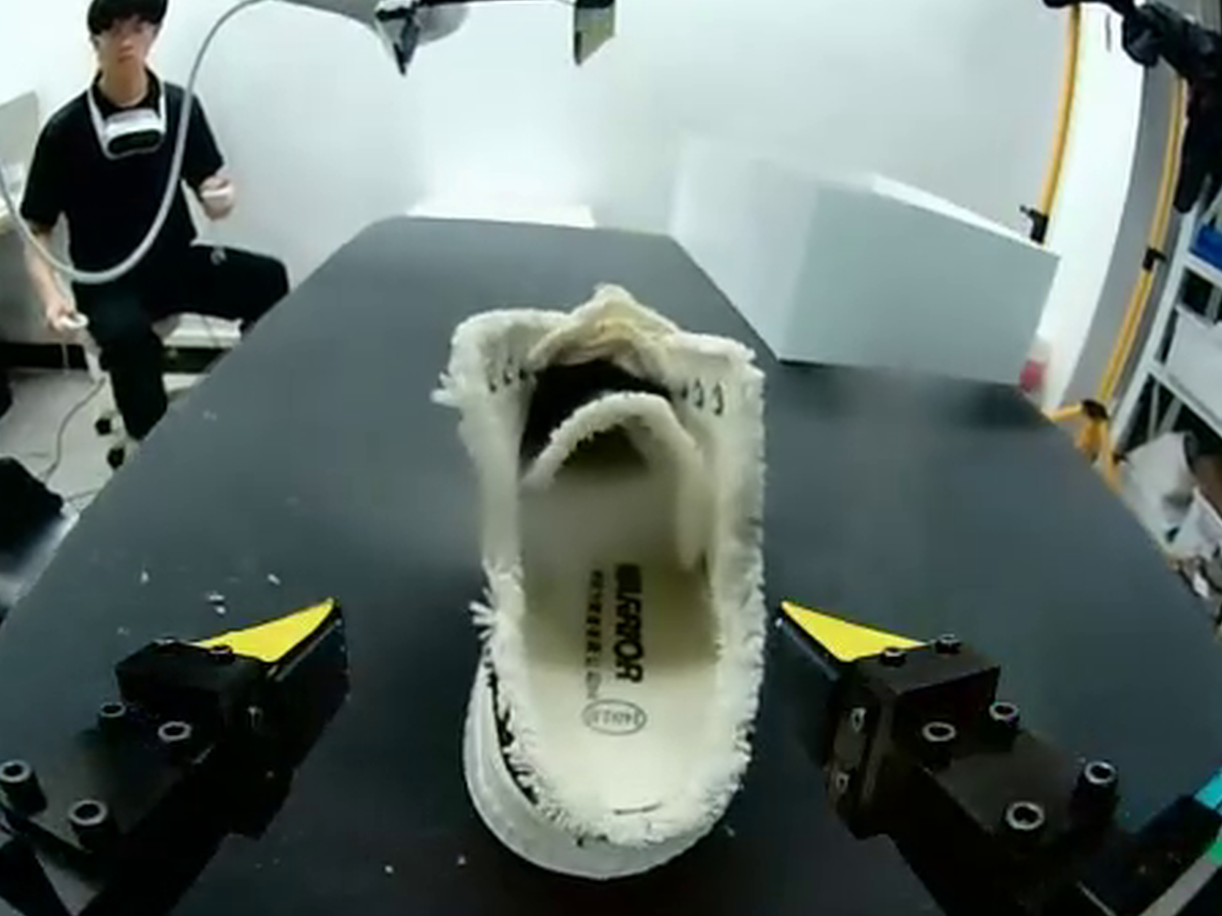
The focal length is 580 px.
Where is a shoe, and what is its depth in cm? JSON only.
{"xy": [611, 586], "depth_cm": 18.0}
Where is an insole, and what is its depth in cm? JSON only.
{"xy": [616, 684], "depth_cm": 14.9}
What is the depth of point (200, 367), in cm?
169.9
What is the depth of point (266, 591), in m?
0.19
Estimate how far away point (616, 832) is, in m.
0.10
